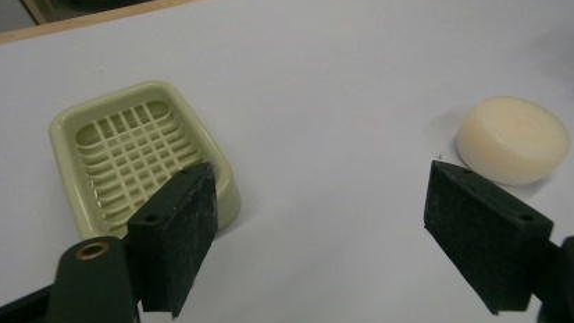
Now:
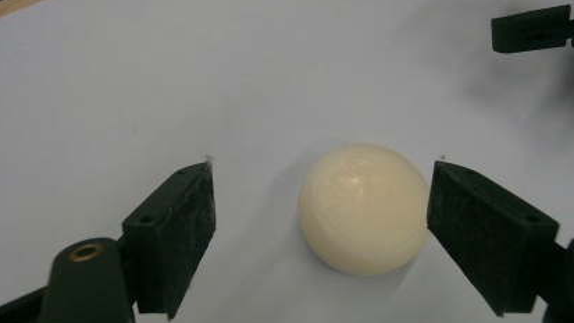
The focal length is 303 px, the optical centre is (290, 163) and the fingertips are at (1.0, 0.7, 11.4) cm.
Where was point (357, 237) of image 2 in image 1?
[518, 143]
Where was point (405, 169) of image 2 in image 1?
[548, 114]
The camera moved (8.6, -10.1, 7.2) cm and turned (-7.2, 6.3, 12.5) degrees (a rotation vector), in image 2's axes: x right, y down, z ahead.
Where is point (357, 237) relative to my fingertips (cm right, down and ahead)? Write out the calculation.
Match in image 1: (518, 143)
Lens distortion: small
With the camera's turn undone = (518, 143) rotated by (7.2, -6.3, -12.5) degrees = (462, 64)
Shift in y = 64 - 237 = -173 px
Pixels from centre = 64 - 163 = -99 px
Depth = (focal length × move down - pixels from centre × move ahead) / shift = (303 × (-10.1) - (-99) × 7.2) / (-173) = (-3060.3 - (-712.8)) / (-173) = -2347.5 / (-173) = 13.6 cm
Right of the camera = (x - centre x) × depth / focal length = (357 - 290) × 13.6 / 303 = 3.0 cm
Down from the camera = (y - centre y) × depth / focal length = (237 - 163) × 13.6 / 303 = 3.3 cm
Offset = (right, down, depth) - fingertips = (3.0, 3.3, 13.6) - (1.0, 0.7, 11.4) = (2.0, 2.6, 2.2) cm
If I closed now, would that point be between the fingertips? no
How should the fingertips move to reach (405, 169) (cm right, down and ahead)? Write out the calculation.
Match in image 1: (548, 114)
Lens distortion: small
With the camera's turn undone = (548, 114) rotated by (7.2, -6.3, -12.5) degrees = (484, 30)
Shift in y = 30 - 169 = -139 px
Pixels from centre = 30 - 163 = -133 px
Depth = (focal length × move down - pixels from centre × move ahead) / shift = (303 × (-10.1) - (-133) × 7.2) / (-139) = (-3060.3 - (-957.6)) / (-139) = -2102.7 / (-139) = 15.1 cm
Right of the camera = (x - centre x) × depth / focal length = (405 - 290) × 15.1 / 303 = 5.7 cm
Down from the camera = (y - centre y) × depth / focal length = (169 - 163) × 15.1 / 303 = 0.3 cm
Offset = (right, down, depth) - fingertips = (5.7, 0.3, 15.1) - (1.0, 0.7, 11.4) = (4.7, -0.4, 3.7) cm
If I closed now, would that point be between the fingertips? no
